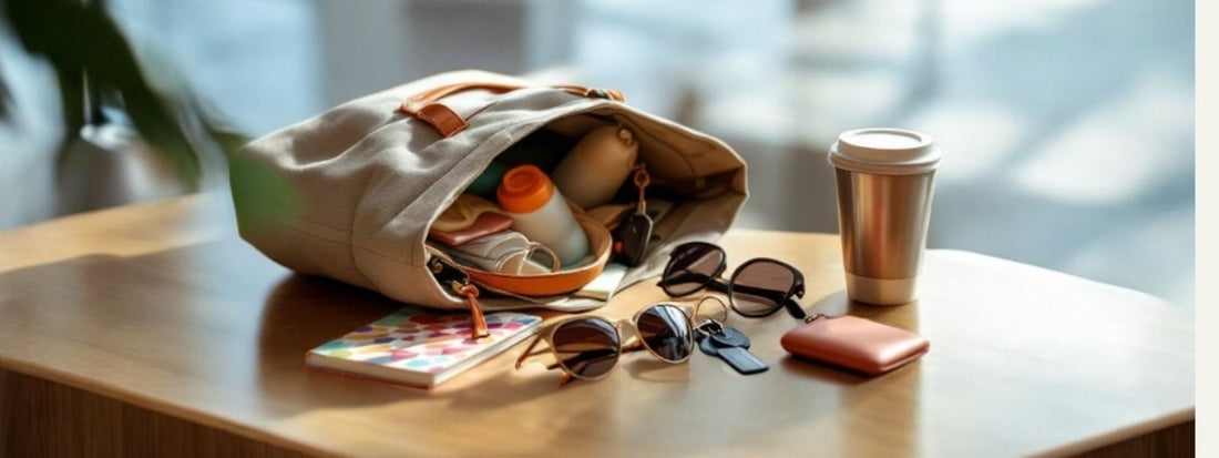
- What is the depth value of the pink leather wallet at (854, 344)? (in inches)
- Looking through the camera, the pink leather wallet at (854, 344) is about 69.6in away.
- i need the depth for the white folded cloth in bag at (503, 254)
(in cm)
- Looking through the camera, the white folded cloth in bag at (503, 254) is about 187.1cm away.
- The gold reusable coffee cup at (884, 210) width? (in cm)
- Width-wise, the gold reusable coffee cup at (884, 210) comes in at 7.9cm.
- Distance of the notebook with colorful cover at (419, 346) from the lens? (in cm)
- The estimated depth of the notebook with colorful cover at (419, 346) from the camera is 177.6cm.
